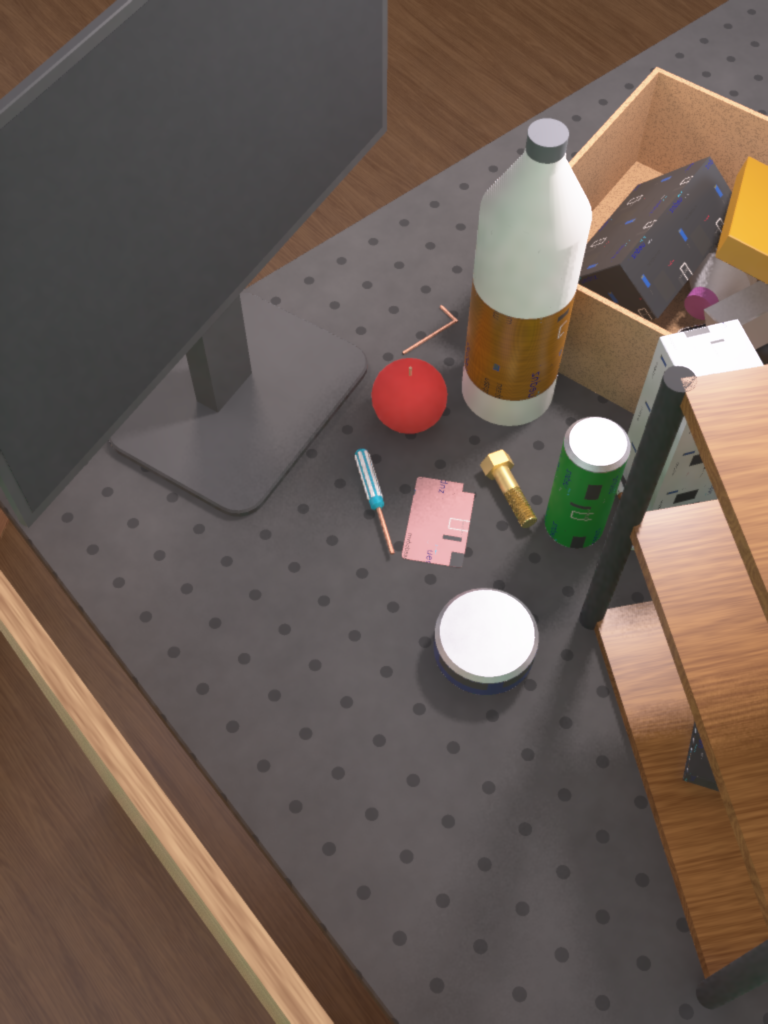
Operator: Give me the range from the camera to the hex key at column 435, row 333.
1. 73.0 cm
2. 113.4 cm
Robot: 2. 113.4 cm
Operator: Say the depth of the screwdriver at column 372, row 489.
1. 32.5 cm
2. 57.9 cm
3. 103.1 cm
4. 183.6 cm
Robot: 3. 103.1 cm
Operator: Need depth of the can at column 485, row 641 from the camera.
1. 24.9 cm
2. 12.9 cm
3. 93.2 cm
4. 48.2 cm
Robot: 3. 93.2 cm
Operator: What's the range from the camera to the card at column 439, row 522?
1. 102.7 cm
2. 53.0 cm
3. 27.3 cm
4. 14.1 cm
Robot: 1. 102.7 cm
Operator: Need the closer of the spot at pixel column 682, row 461 and the spot at pixel column 468, row 78 to the camera.
1. the spot at pixel column 468, row 78
2. the spot at pixel column 682, row 461
Robot: 2. the spot at pixel column 682, row 461
Operator: Is the spot at pixel column 278, row 261 or is the spot at pixel column 256, row 679 the farther one from the camera?
1. the spot at pixel column 256, row 679
2. the spot at pixel column 278, row 261
Robot: 2. the spot at pixel column 278, row 261
Operator: Is the spot at pixel column 675, row 808 more in the foreground than the spot at pixel column 673, row 189?
1. No
2. Yes
Robot: 2. Yes
Operator: Checking: how far is the spot at pixel column 646, row 238 from my camera right now?
1. 213.0 cm
2. 104.8 cm
Robot: 2. 104.8 cm
